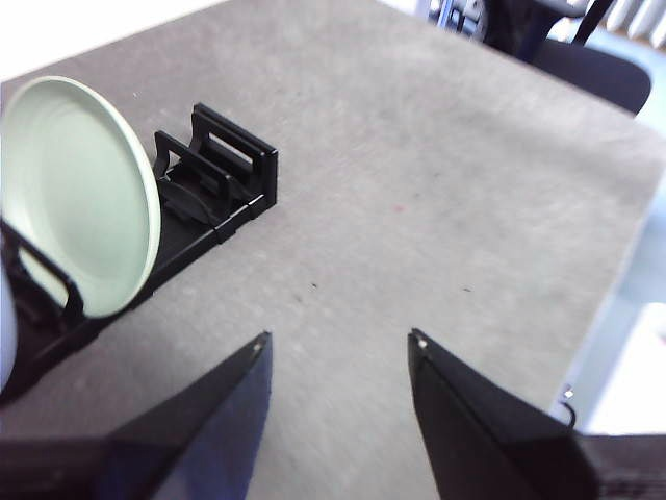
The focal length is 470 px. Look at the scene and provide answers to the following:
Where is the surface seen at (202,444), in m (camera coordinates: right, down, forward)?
(-0.024, 0.033, 0.081)

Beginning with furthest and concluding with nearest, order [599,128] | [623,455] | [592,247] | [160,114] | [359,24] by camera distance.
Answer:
[359,24], [599,128], [160,114], [592,247], [623,455]

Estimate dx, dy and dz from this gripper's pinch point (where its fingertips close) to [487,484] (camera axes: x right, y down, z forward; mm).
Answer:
(25, 13, -52)

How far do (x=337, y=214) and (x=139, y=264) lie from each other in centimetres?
24.0

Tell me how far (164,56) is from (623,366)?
0.73 meters

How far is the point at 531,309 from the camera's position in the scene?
0.50m

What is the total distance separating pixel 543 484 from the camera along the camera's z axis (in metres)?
0.06

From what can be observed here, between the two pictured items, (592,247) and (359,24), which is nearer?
(592,247)

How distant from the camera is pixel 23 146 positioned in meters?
0.41

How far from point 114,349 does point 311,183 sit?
29.0 centimetres

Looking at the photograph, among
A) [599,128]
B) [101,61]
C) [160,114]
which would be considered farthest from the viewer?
[599,128]

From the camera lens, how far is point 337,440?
391mm

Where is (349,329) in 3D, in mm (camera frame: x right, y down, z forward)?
(8, 77, 459)

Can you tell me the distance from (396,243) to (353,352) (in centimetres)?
15.1

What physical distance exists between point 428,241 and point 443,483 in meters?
0.46

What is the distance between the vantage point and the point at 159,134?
49.8cm

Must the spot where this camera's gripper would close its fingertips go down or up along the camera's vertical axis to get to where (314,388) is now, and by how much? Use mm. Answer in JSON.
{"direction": "down", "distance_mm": 94}

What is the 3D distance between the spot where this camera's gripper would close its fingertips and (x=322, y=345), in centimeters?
31.9

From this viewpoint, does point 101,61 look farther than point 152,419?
Yes

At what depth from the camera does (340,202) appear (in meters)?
0.57

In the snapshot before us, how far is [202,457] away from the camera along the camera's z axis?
0.08 metres

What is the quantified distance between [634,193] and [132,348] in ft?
2.15

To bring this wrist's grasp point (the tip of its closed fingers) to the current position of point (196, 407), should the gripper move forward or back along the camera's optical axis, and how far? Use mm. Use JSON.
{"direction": "back", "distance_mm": 45}

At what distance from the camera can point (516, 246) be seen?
56.0 cm

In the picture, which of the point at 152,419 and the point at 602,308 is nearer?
the point at 152,419

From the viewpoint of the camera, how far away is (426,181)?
61.6 centimetres

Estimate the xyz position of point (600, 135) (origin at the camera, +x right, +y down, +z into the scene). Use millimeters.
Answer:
(401, -177, 733)
